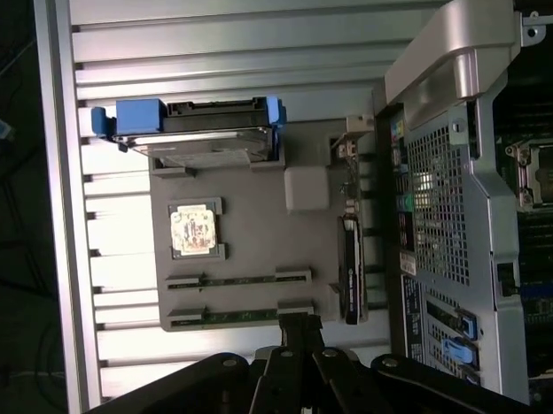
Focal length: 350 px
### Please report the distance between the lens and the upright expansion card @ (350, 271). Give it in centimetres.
28.9 centimetres

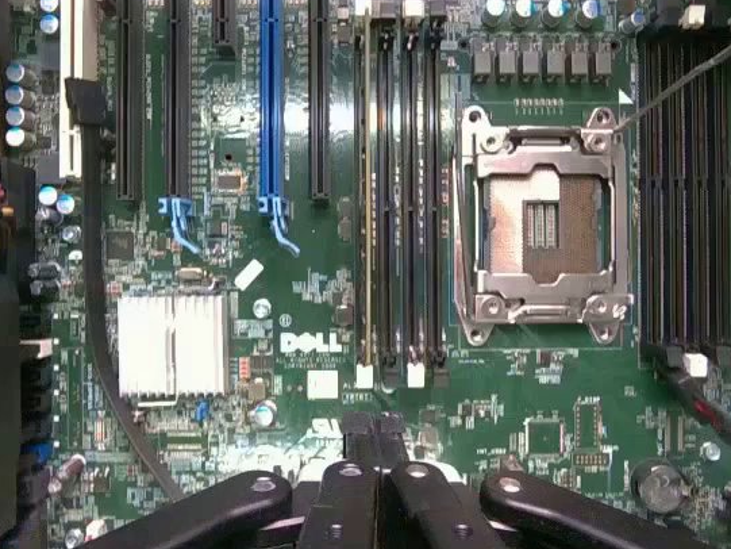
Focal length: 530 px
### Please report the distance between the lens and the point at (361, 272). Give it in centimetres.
22.5 centimetres

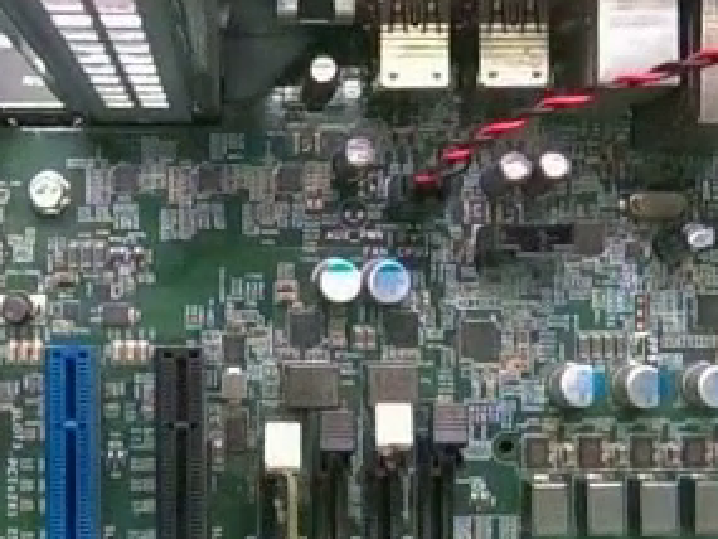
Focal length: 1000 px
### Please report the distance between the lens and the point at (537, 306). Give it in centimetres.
19.7 centimetres

